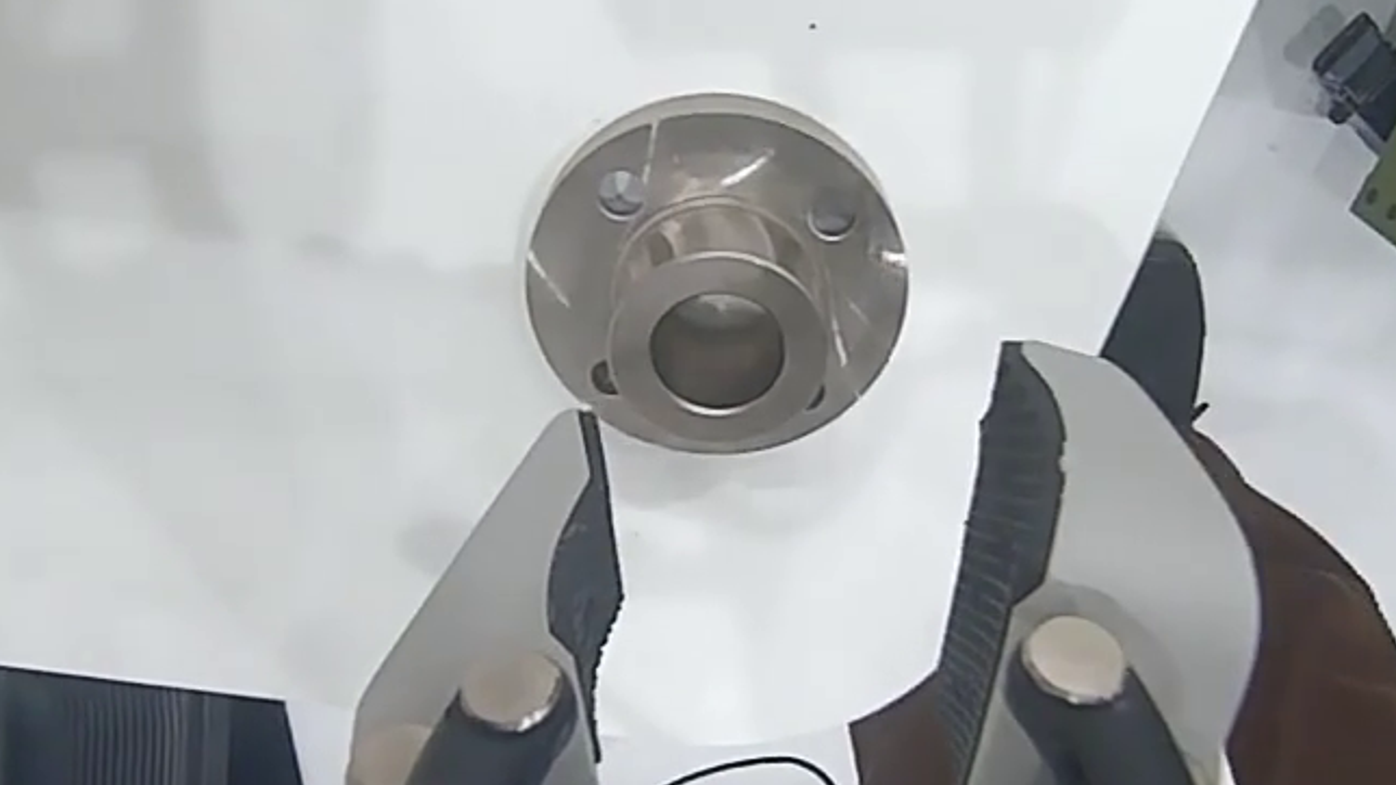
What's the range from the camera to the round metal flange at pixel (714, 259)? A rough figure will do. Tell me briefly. 13 cm from the camera.
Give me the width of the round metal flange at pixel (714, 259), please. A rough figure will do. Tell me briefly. Probably around 5 cm.
